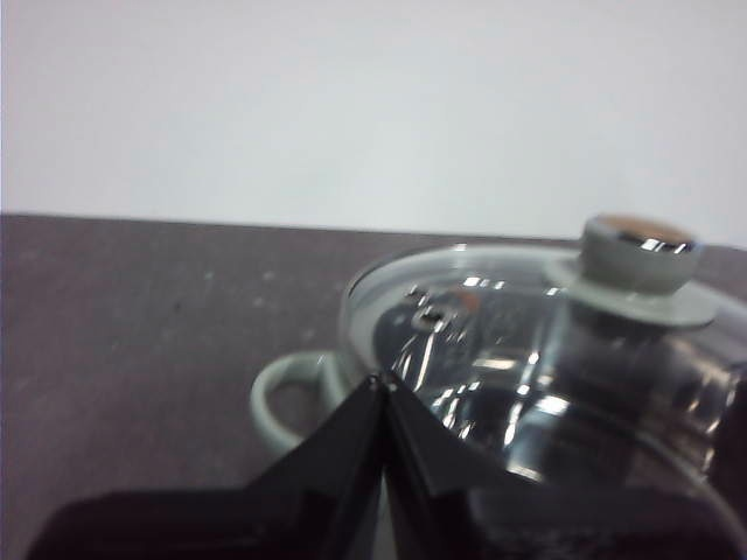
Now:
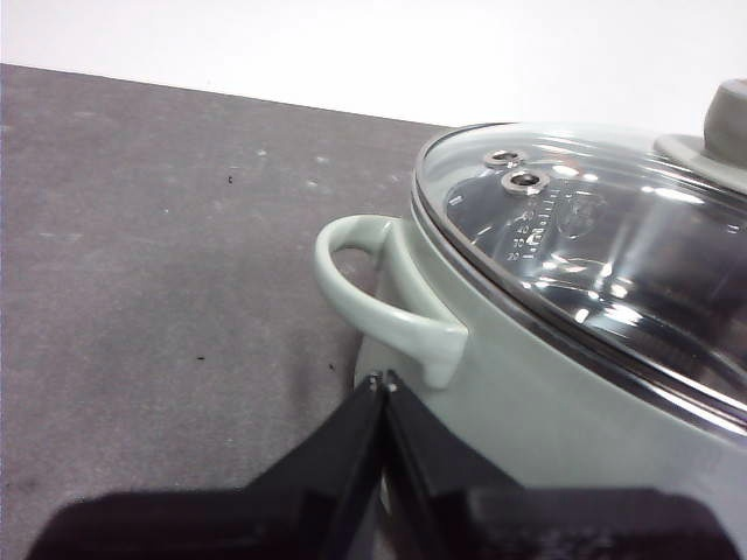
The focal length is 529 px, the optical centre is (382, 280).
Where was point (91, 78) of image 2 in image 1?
[37, 217]
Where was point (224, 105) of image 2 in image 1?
[170, 232]
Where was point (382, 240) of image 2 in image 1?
[316, 374]
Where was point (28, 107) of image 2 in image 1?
out of view
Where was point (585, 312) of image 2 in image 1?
[517, 406]
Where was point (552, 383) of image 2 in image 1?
hidden
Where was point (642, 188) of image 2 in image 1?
[547, 295]
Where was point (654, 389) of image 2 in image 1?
hidden
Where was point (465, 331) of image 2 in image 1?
hidden
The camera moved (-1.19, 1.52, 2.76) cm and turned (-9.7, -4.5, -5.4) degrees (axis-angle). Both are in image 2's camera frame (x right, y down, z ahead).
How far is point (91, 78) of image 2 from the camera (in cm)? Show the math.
Match in image 1: (37, 217)
Lens distortion: small
With the camera's turn undone = (37, 217) rotated by (9.7, 4.5, 5.4) degrees = (93, 98)
Disparity in y = 98 - 78 = 20 px
Pixels from centre = 98 - 280 = -182 px
Depth = (focal length · move down - pixels from centre · move ahead) / disparity = (529 · 1.52 - (-182) · 2.76) / 20 = (804.08 - (-502.32)) / 20 = 1306.4 / 20 = 65.3 cm
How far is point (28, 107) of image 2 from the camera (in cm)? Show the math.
Match in image 1: out of view, so can't triangulate
Depth by eye ≈ 54.1 cm
